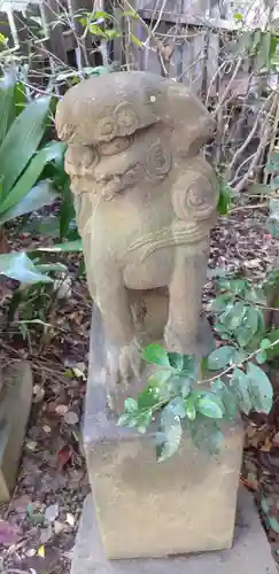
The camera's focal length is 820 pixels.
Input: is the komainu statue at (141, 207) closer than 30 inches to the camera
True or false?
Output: False.
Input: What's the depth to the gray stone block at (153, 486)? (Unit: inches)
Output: Approximately 64.8 inches.
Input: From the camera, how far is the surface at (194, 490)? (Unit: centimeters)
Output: The depth is 165.7 centimeters.
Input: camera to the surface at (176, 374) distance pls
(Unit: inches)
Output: Looks like 53.2 inches.
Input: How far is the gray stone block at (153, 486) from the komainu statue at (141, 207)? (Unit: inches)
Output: The distance is about 23.2 inches.
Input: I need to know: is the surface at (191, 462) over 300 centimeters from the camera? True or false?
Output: False.
